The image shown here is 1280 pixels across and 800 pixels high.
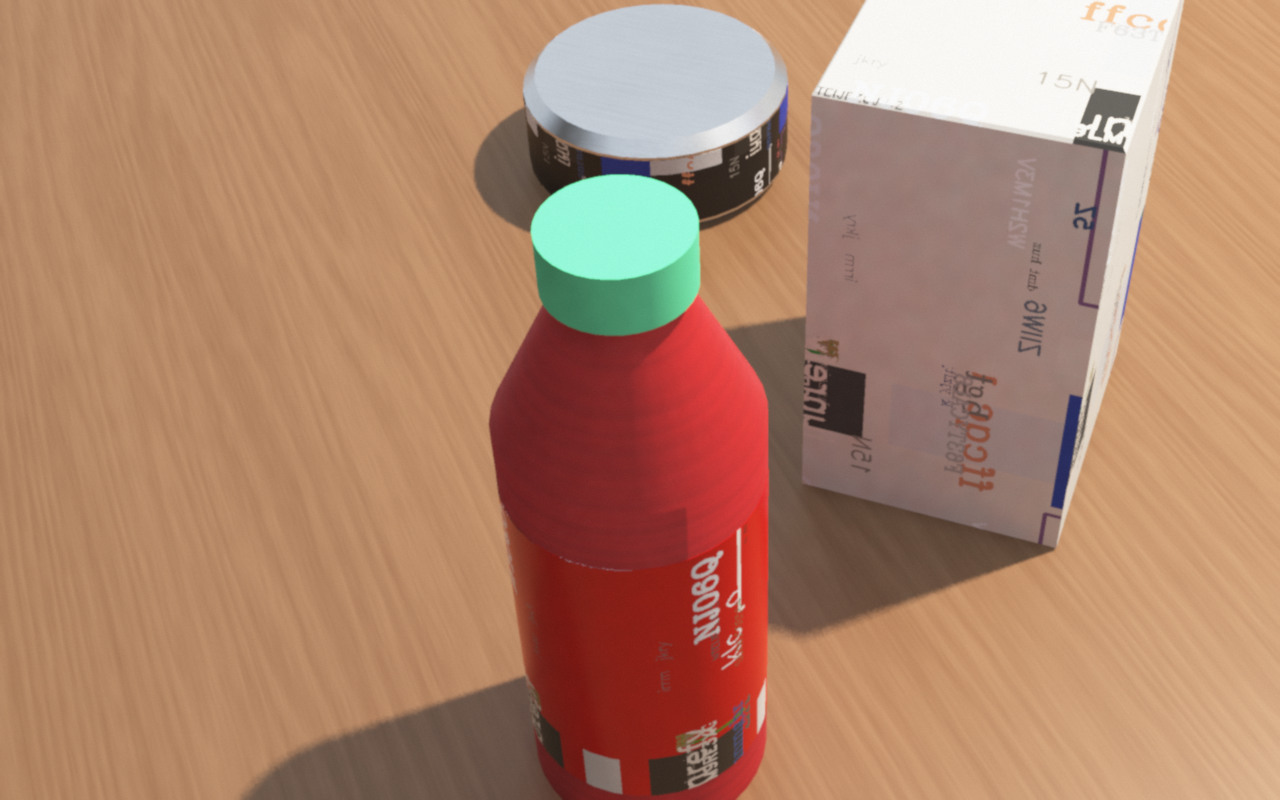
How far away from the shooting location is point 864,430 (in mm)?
455

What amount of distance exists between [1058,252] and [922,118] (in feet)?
0.144

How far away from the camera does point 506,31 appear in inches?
25.53

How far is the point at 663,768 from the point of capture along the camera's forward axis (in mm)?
385

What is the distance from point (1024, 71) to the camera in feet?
1.286

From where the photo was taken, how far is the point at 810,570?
45.6 centimetres

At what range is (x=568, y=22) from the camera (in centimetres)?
65.1

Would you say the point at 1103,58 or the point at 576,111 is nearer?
the point at 1103,58

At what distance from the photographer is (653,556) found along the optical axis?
337mm

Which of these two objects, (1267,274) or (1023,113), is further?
(1267,274)

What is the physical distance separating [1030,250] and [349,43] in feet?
1.090

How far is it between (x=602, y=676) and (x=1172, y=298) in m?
0.248

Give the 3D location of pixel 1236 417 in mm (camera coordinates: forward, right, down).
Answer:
(489, 165, 5)

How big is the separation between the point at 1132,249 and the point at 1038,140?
102 millimetres

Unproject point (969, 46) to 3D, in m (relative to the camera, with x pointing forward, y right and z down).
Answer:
(0.400, 0.075, -0.080)

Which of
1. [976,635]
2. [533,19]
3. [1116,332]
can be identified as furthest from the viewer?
[533,19]

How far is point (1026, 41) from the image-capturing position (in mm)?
401
